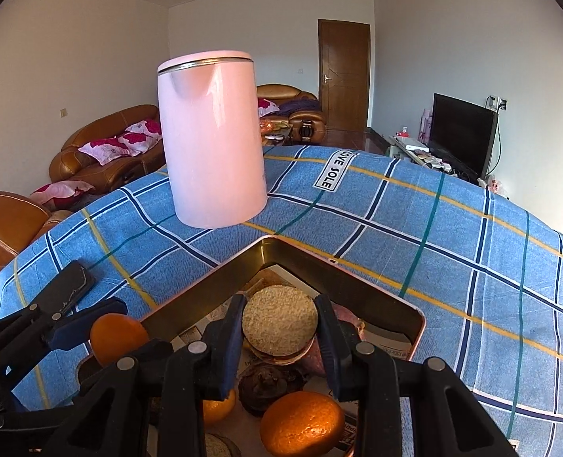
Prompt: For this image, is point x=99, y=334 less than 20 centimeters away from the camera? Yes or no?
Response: yes

